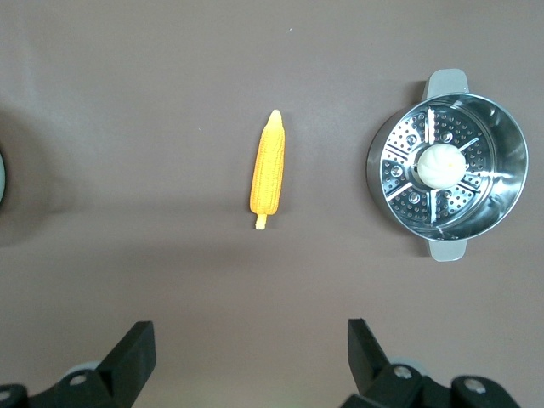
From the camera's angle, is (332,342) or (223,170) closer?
(223,170)

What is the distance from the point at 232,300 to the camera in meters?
0.629

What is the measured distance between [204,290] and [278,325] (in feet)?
0.518

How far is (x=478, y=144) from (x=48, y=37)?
2.536 feet

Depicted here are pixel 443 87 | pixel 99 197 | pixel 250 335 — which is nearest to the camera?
pixel 443 87

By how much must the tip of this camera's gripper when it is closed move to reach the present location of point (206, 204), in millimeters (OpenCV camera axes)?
(-112, -61, 440)

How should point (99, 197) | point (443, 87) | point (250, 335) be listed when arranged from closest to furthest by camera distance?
point (443, 87), point (99, 197), point (250, 335)

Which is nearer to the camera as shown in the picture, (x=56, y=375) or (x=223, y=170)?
(x=223, y=170)

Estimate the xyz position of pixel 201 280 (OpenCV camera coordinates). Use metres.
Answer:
(-0.139, 0.144, 0.624)

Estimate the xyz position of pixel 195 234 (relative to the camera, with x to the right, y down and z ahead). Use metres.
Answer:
(-0.145, 0.054, 0.611)

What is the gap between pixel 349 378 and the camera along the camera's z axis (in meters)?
0.653

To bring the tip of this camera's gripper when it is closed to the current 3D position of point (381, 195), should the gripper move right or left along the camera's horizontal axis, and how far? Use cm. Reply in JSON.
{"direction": "right", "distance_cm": 18.6}

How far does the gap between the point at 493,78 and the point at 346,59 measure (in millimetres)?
261

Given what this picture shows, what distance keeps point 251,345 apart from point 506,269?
1.675 feet

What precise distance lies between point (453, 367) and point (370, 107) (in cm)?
53.6

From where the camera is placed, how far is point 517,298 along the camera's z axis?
2.063 ft

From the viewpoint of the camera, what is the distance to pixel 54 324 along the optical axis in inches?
25.08

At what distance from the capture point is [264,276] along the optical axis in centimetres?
62.3

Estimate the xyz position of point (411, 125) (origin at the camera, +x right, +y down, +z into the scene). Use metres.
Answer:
(0.245, -0.143, 0.584)

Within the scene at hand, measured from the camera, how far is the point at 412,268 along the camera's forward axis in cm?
62.0

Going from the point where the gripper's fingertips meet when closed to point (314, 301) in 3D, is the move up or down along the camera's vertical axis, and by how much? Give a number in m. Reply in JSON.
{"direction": "down", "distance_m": 0.124}

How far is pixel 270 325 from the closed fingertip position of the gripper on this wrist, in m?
0.503

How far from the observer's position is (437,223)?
1.992ft

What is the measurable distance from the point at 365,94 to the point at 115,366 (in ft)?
1.860

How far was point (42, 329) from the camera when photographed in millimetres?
639

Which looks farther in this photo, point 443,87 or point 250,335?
point 250,335

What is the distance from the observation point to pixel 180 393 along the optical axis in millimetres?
658
